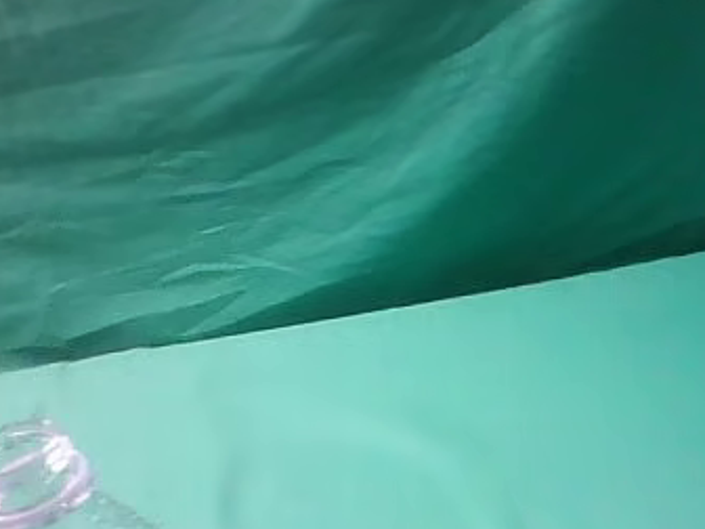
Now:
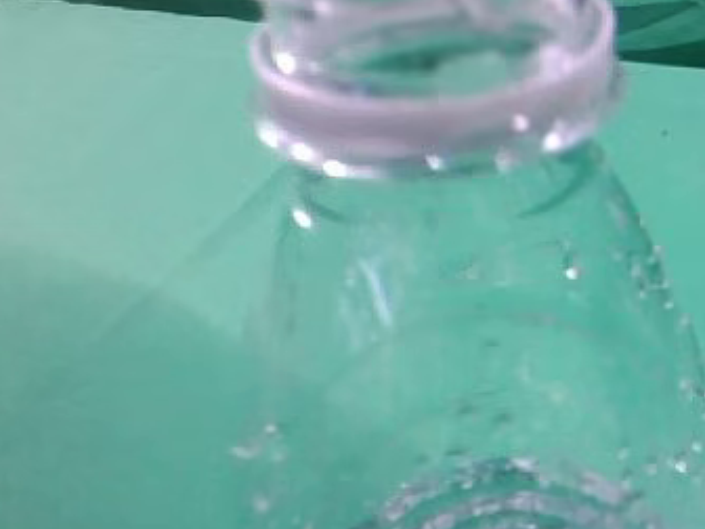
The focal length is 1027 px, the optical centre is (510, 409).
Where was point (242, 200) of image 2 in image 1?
out of view
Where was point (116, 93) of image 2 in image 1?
out of view
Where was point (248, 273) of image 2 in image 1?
out of view
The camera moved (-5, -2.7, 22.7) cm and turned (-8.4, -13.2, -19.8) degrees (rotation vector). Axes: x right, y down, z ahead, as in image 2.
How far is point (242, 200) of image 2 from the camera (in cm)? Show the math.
Match in image 1: out of view, so can't triangulate
Estimated depth: about 40.8 cm
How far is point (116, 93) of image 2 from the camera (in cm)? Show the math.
Match in image 1: out of view, so can't triangulate
Estimated depth: about 48.7 cm
